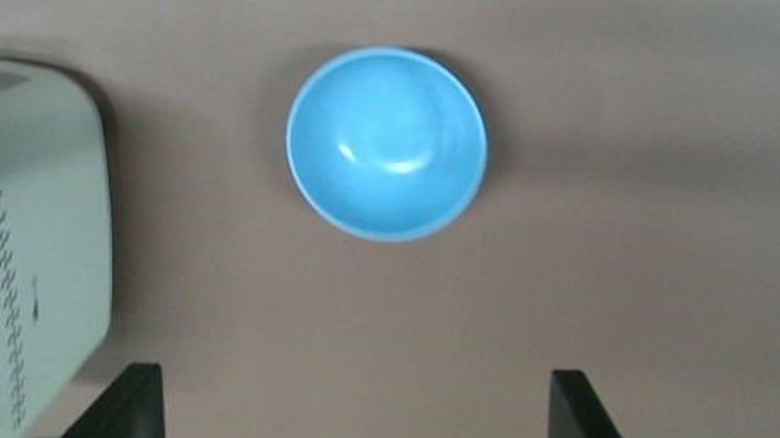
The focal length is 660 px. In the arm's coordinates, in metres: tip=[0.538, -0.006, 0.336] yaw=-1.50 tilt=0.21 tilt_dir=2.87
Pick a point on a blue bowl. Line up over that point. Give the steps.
Blue bowl: at (387, 140)
Going straight down, the gripper lands at: (415, 114)
Error right in the image ≈ -0.021 m
Error up in the image ≈ -0.020 m
Image right, in the arm's axes = (cos(yaw), sin(yaw)) = (cos(-1.50), sin(-1.50)) = (0.071, -0.997)
Image up, in the arm's axes = (-sin(yaw), cos(yaw)) = (0.997, 0.071)
Move = error right · image right + error up · image up = -0.021 · (0.071, -0.997) + (-0.020) · (0.997, 0.071) = (-0.021, 0.020) m
Target = tip + move = (0.538, -0.006) + (-0.021, 0.020) = (0.517, 0.014) m
Distance to move = √((-0.021)² + 0.020²) = 0.029 m
Lined up before moving (within 0.02 m)? 0.029 ≥ 0.02, so no
